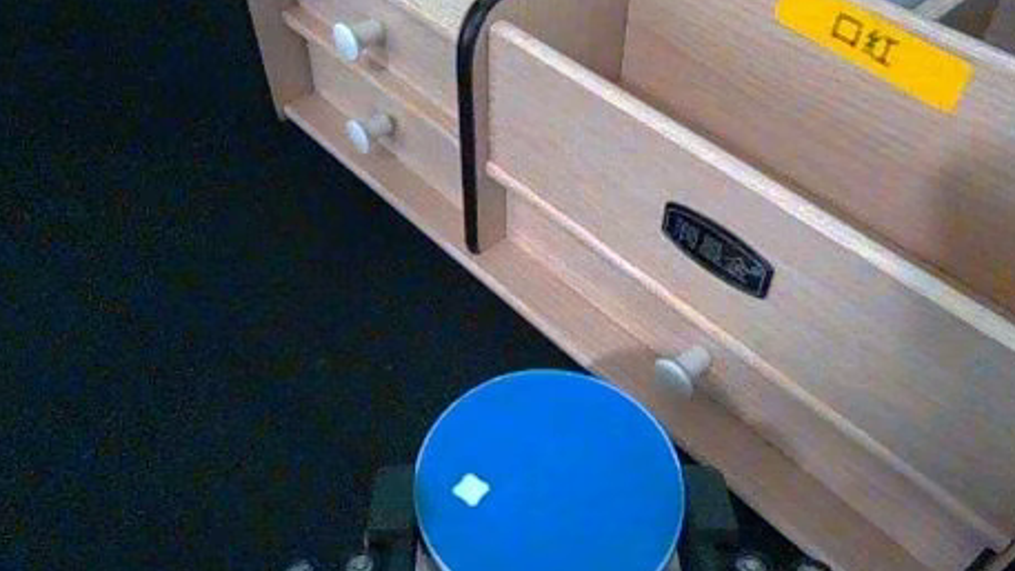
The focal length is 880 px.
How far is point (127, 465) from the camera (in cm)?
23.8
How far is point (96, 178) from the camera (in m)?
0.317
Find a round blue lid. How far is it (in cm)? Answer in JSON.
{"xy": [549, 492], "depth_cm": 15.3}
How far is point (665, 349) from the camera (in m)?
0.245
